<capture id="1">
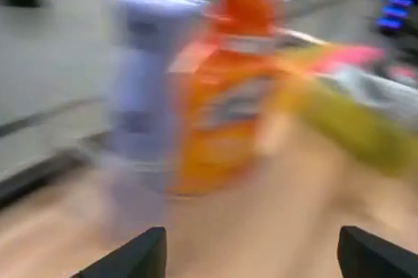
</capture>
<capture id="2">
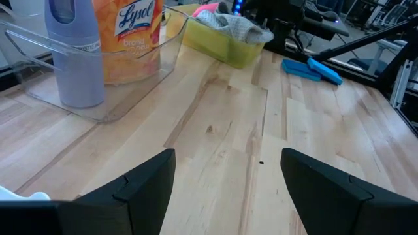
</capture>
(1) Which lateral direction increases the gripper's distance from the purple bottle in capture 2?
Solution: right
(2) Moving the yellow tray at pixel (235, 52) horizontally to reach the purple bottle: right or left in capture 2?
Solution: left
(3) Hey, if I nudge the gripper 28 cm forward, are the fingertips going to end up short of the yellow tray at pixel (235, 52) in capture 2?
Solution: yes
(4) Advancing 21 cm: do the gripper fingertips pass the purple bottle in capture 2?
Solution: yes
